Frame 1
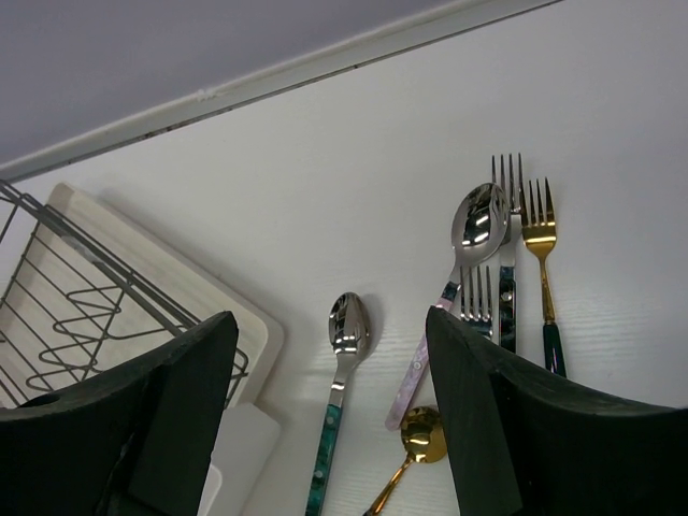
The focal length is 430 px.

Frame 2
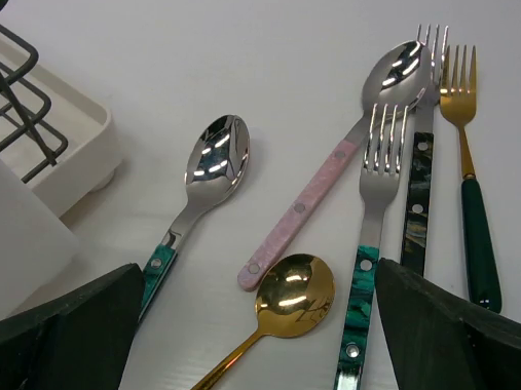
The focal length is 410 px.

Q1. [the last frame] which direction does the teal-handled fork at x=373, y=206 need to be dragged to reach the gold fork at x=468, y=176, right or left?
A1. Right.

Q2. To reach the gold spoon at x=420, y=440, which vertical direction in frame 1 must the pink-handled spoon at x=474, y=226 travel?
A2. Down.

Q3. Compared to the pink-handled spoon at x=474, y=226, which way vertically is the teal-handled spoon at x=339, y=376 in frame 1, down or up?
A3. Down.

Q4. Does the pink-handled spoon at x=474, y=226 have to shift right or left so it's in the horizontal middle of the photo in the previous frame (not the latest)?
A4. Left.

